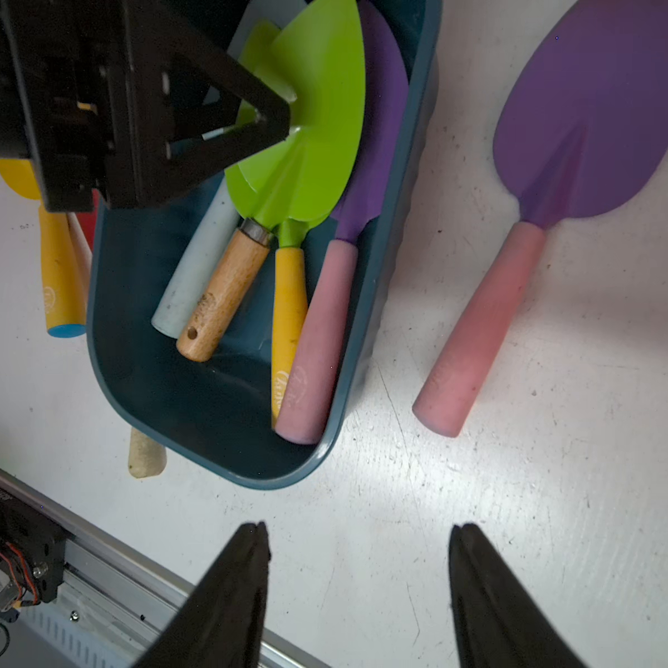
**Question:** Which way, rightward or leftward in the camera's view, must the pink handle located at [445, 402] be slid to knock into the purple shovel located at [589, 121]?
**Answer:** Rightward.

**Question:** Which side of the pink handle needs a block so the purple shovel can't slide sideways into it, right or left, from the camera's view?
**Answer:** Right.

